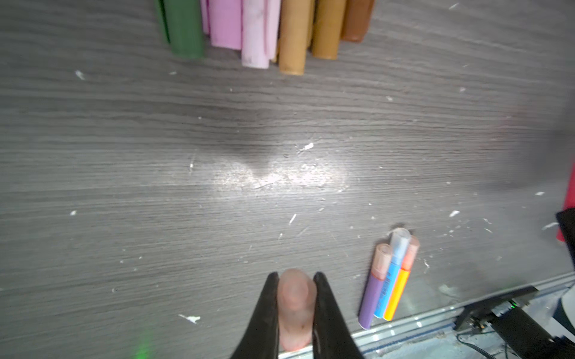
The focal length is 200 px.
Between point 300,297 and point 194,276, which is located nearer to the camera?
point 300,297

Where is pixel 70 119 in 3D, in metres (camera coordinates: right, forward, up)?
(-0.103, 0.093, 0.023)

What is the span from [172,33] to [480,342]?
2.285 ft

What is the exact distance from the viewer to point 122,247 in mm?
128

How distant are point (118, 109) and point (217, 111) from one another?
0.04 meters

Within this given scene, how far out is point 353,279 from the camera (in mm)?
220

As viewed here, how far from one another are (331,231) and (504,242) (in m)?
0.29

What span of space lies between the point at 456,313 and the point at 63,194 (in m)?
0.53

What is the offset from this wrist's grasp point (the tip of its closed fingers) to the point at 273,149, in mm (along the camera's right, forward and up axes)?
(-12, 31, 64)

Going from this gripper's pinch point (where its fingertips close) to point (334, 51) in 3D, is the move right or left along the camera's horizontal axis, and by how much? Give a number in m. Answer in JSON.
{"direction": "right", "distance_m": 0.021}

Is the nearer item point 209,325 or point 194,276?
point 194,276

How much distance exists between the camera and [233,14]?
0.272ft

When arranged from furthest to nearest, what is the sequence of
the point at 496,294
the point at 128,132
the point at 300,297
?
the point at 496,294
the point at 128,132
the point at 300,297

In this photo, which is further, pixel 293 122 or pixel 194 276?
pixel 194 276

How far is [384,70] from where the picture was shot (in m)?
0.12

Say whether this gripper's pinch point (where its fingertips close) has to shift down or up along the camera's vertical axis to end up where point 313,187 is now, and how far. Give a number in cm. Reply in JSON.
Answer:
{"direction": "up", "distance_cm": 4.0}

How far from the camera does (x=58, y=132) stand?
9.4cm

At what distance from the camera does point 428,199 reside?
0.19 metres

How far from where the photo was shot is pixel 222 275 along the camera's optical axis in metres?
0.16

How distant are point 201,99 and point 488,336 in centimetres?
66.3

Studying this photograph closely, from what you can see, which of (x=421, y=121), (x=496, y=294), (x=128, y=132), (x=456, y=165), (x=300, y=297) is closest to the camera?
(x=300, y=297)

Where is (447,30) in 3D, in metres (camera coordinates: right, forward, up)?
(0.095, 0.122, 0.082)

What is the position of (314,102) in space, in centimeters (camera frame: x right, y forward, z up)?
(1.3, 12.0, 3.9)

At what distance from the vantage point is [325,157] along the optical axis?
139mm

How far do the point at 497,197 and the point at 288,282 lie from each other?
275 mm

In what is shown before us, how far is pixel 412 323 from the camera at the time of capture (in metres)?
0.32

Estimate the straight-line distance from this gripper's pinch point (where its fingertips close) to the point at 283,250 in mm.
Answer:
76
